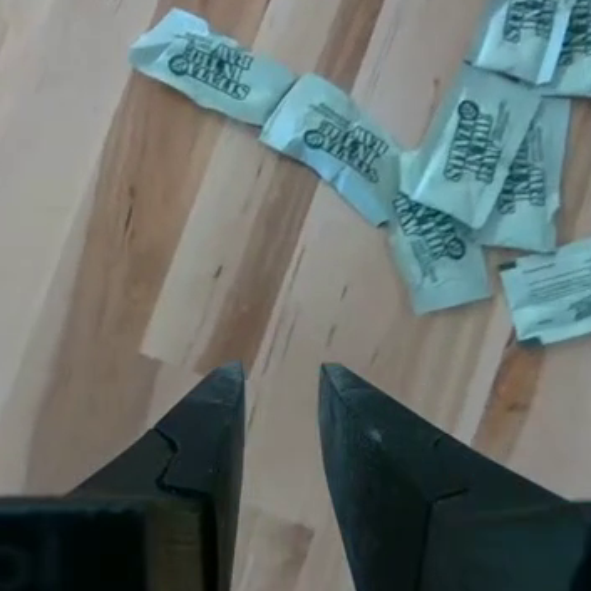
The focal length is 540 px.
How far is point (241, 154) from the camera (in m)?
0.216
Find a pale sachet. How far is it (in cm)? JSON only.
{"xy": [236, 82], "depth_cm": 21.7}
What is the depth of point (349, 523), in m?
0.088
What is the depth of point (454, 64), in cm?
21.3
